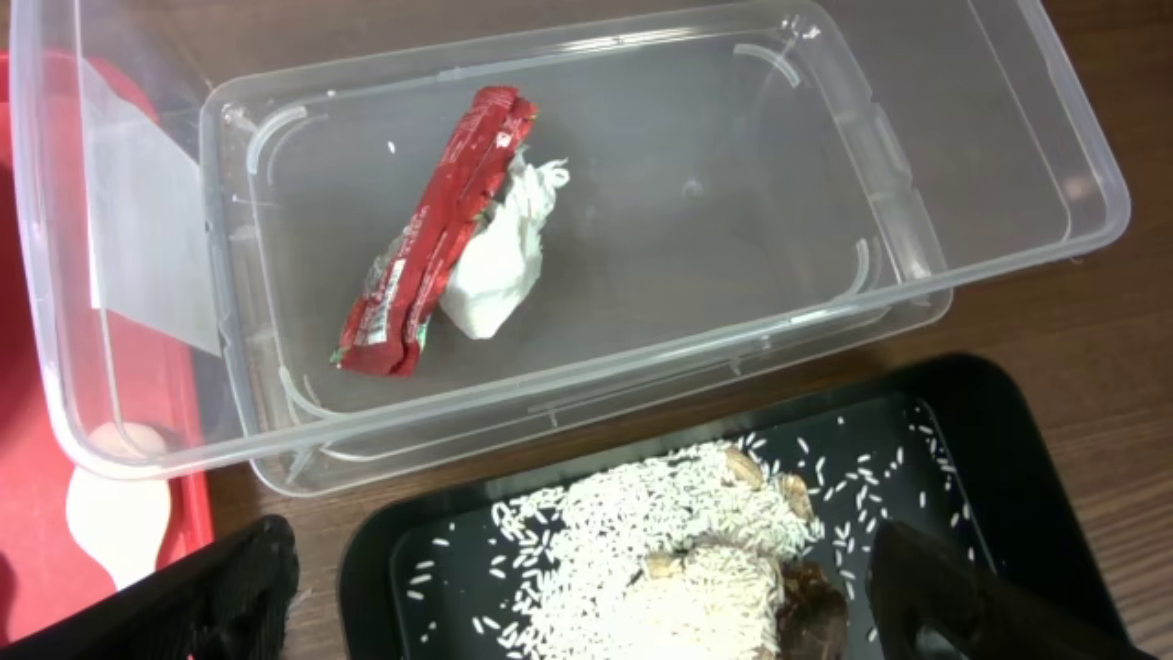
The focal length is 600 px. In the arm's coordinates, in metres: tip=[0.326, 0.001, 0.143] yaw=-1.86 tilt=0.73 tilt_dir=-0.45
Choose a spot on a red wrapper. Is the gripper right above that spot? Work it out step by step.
Red wrapper: at (380, 341)
Spot straight below the gripper: (526, 522)
Error right in the image ~ -0.056 m
Error up in the image ~ 0.061 m
Image right, in the arm's axes = (cos(yaw), sin(yaw)) = (cos(-1.86), sin(-1.86)) = (-0.285, -0.958)
Image up, in the arm's axes = (-sin(yaw), cos(yaw)) = (0.958, -0.285)
Move = error right * image right + error up * image up = -0.056 * (-0.285, -0.958) + 0.061 * (0.958, -0.285) = (0.074, 0.036) m
Target = tip + move = (0.326, 0.001) + (0.074, 0.036) = (0.400, 0.037) m
Length of the move = sqrt(0.074**2 + 0.036**2) = 0.082 m
Lined up (within 0.02 m)? 0.082 >= 0.02, so no
